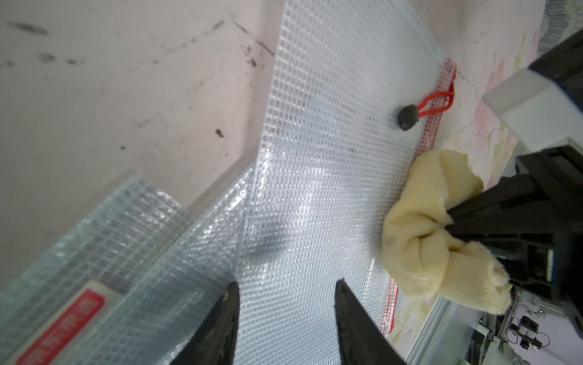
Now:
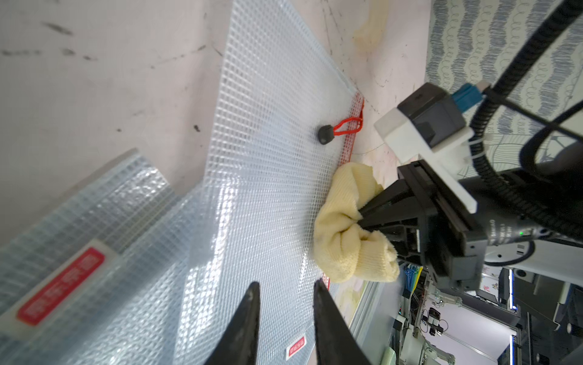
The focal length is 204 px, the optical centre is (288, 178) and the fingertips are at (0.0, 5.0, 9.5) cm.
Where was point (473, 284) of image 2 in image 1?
out of view
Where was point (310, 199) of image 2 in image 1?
[381, 196]
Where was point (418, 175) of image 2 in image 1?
[558, 169]
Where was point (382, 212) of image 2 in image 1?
[485, 217]
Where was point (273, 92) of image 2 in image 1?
[337, 65]
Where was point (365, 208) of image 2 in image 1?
[458, 210]
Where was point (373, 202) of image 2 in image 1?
[471, 203]
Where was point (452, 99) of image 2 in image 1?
out of view
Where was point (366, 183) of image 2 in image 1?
[459, 177]
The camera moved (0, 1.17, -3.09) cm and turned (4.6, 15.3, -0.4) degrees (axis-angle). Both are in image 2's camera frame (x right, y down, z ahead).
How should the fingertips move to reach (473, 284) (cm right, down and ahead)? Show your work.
Same point in image 1: out of view, so can't triangulate
Depth by eye ≈ 15.9 cm
Right of the camera ≈ 14.5 cm
Down from the camera ≈ 7.7 cm
From the fingertips = (right, down, depth) − fingertips = (14.5, 7.7, 15.9) − (0.0, 5.0, 9.5) = (14.5, 2.7, 6.4) cm
Between the fingers? no
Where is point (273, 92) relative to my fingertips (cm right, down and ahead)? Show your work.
Same point in image 1: (337, 65)
Lens distortion: small
Corrected for the turn = (337, 65) rotated by (-4.6, -15.3, 0.4) degrees = (281, 88)
Disparity in x = 281 − 273 = 8 px, too small to triangulate
Depth by eye ≈ 12.7 cm
Right of the camera ≈ -0.9 cm
Down from the camera ≈ -5.0 cm
From the fingertips = (right, down, depth) − fingertips = (-0.9, -5.0, 12.7) − (0.0, 5.0, 9.5) = (-0.9, -10.0, 3.2) cm
Between the fingers? no
